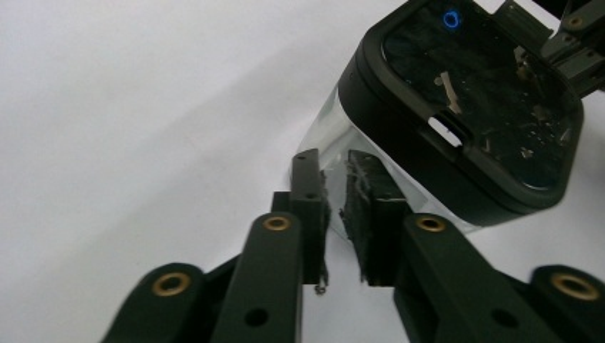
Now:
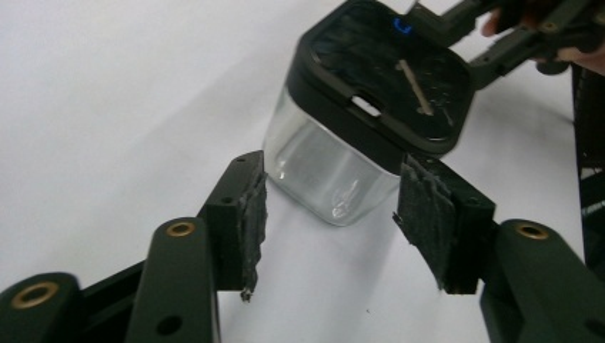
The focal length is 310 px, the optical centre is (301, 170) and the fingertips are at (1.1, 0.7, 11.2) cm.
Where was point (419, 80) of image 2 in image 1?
[514, 102]
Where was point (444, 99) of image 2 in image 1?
[547, 131]
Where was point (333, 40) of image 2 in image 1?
[408, 40]
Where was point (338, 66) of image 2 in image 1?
[414, 75]
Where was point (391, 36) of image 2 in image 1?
[479, 41]
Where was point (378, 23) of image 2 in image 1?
[464, 23]
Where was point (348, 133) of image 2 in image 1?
[414, 162]
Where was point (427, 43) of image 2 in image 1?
[521, 53]
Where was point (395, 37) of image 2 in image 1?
[484, 43]
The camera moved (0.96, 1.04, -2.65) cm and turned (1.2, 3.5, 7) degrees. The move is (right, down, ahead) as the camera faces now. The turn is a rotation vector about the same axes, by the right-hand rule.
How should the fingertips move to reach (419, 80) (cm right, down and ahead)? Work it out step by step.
Match in image 1: (514, 102)
Lens distortion: small
Corrected for the turn = (514, 102) rotated by (-1.2, -3.5, -7) degrees = (477, 88)
Shift in x = 477 − 419 = 58 px
Pixels from centre = 477 − 301 = 176 px
Depth = (focal length × move right − pixels from centre × move ahead) ÷ shift = (310 × 0.96 − 176 × (-2.65)) ÷ 58 = (297.6 − (-466.4)) ÷ 58 = 764 ÷ 58 = 13.2 cm
Right of the camera = (x − centre x) × depth ÷ focal length = (419 − 301) × 13.2 ÷ 310 = 5.0 cm
Down from the camera = (y − centre y) × depth ÷ focal length = (80 − 170) × 13.2 ÷ 310 = -3.8 cm
From the fingertips = (right, down, depth) − fingertips = (5.0, -3.8, 13.2) − (1.1, 0.7, 11.2) = (3.9, -4.5, 2.0) cm
Between the fingers? no
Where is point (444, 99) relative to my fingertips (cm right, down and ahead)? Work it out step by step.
Match in image 1: (547, 131)
Lens distortion: small
Corrected for the turn = (547, 131) rotated by (-1.2, -3.5, -7) degrees = (511, 112)
Shift in x = 511 − 444 = 67 px
Pixels from centre = 511 − 301 = 210 px
Depth = (focal length × move right − pixels from centre × move ahead) ÷ shift = (310 × 0.96 − 210 × (-2.65)) ÷ 67 = (297.6 − (-556.5)) ÷ 67 = 854.1 ÷ 67 = 12.7 cm
Right of the camera = (x − centre x) × depth ÷ focal length = (444 − 301) × 12.7 ÷ 310 = 5.9 cm
Down from the camera = (y − centre y) × depth ÷ focal length = (99 − 170) × 12.7 ÷ 310 = -2.9 cm
From the fingertips = (right, down, depth) − fingertips = (5.9, -2.9, 12.7) − (1.1, 0.7, 11.2) = (4.8, -3.6, 1.5) cm
Between the fingers? no
